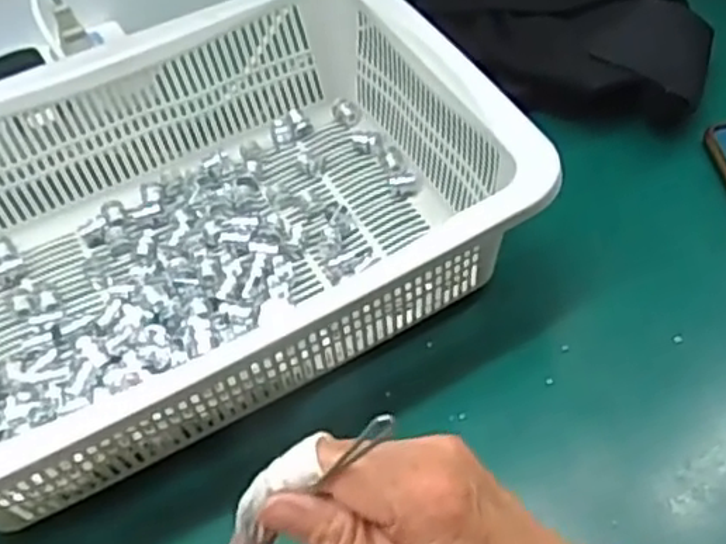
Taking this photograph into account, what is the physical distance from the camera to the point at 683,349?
1.358ft

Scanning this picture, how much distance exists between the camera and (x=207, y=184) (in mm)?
533

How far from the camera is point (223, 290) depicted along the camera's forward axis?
472 millimetres

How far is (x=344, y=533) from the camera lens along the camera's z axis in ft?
0.90

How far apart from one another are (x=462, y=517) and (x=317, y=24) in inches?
14.26

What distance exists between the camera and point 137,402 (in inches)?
13.47

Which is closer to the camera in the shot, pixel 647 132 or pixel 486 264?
pixel 486 264

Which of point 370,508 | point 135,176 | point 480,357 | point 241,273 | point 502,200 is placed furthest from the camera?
point 135,176

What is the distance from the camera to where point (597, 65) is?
0.51 m

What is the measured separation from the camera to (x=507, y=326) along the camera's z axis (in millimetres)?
443

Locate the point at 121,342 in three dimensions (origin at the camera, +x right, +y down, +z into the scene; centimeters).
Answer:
(-11.9, 3.5, 44.4)

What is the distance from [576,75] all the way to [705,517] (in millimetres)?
276

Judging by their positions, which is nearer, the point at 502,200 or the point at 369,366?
the point at 502,200

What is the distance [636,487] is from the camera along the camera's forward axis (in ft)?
1.25

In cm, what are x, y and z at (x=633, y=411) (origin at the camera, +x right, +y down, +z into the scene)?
(13.2, 6.8, 40.2)

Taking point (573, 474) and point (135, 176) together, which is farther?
point (135, 176)

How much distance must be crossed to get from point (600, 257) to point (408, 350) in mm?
121

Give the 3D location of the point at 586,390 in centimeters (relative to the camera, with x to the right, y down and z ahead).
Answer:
(11.1, 5.9, 41.3)

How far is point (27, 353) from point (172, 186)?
0.430ft

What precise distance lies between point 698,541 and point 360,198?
0.880ft

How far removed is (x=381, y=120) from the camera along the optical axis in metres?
0.54

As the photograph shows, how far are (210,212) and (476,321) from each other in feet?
0.58

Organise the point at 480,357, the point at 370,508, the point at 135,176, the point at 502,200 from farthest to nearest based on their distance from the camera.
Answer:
the point at 135,176
the point at 480,357
the point at 502,200
the point at 370,508
